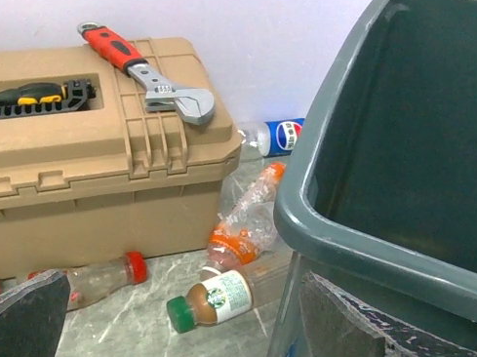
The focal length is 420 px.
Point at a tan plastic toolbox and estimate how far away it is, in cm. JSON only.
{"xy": [12, 178], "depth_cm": 39.7}
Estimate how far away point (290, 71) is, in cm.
68.3
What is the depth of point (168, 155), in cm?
41.7
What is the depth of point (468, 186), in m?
0.419
